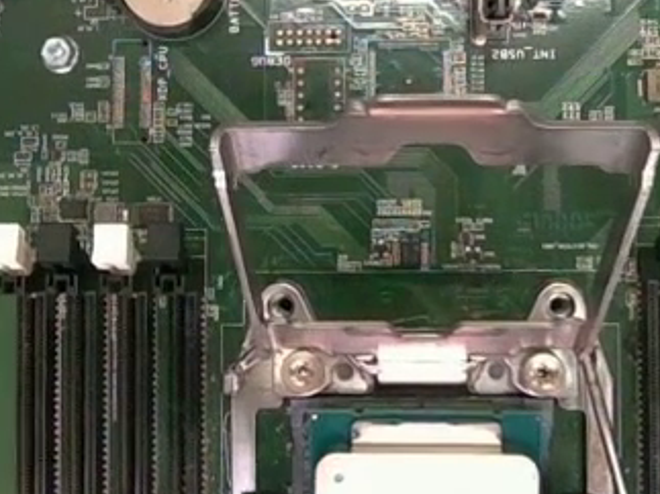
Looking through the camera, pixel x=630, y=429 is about 158 millimeters away.
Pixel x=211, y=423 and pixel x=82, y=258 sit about 41 millimeters from each other.
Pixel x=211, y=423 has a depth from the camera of 165 millimeters.
